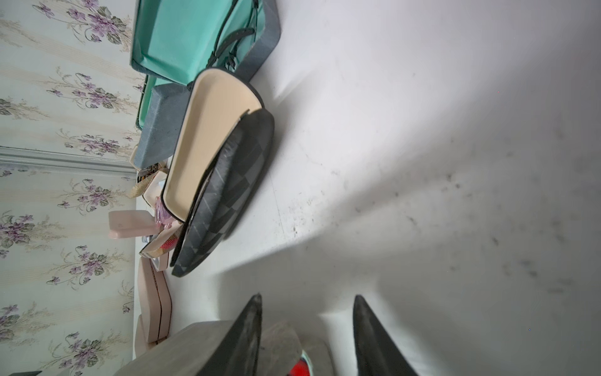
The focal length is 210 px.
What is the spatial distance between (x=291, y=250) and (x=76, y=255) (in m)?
0.898

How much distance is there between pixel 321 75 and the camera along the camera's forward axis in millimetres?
138

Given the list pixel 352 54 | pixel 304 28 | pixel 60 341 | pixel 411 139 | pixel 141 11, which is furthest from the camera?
pixel 60 341

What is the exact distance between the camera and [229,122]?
0.595 ft

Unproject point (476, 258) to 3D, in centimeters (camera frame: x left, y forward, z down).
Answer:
(-6.7, 8.1, 2.6)

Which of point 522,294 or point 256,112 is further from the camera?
point 256,112

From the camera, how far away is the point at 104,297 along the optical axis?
674mm

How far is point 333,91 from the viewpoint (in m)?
0.131

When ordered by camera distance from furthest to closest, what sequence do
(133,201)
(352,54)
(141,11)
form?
1. (133,201)
2. (141,11)
3. (352,54)

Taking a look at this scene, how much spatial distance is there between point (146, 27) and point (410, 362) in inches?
13.08

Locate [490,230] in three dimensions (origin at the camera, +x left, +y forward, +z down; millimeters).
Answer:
(-71, 78, 15)

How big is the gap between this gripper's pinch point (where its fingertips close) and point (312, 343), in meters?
0.052

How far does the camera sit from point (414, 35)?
9.9cm

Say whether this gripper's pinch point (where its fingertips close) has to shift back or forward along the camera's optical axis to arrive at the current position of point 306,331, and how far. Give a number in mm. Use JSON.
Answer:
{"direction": "forward", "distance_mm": 42}

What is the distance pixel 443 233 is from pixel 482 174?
0.026 meters

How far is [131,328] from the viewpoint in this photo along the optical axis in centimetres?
68.3

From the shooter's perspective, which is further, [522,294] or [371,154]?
[371,154]

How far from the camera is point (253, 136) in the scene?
128 mm

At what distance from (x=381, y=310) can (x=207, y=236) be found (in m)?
0.122

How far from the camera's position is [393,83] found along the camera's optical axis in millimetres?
105

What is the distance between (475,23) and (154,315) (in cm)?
47.5

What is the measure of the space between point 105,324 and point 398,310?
3.023ft

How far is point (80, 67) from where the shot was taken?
0.486 metres

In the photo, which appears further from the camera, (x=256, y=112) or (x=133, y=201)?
(x=133, y=201)

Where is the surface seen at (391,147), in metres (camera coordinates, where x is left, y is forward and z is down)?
(-0.045, 0.104, -0.018)

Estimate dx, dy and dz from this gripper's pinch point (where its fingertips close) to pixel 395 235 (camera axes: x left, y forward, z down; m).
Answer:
(-0.045, 0.006, -0.029)

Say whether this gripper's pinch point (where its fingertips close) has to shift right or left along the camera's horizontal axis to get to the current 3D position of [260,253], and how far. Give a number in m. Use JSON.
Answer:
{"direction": "left", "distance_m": 0.034}
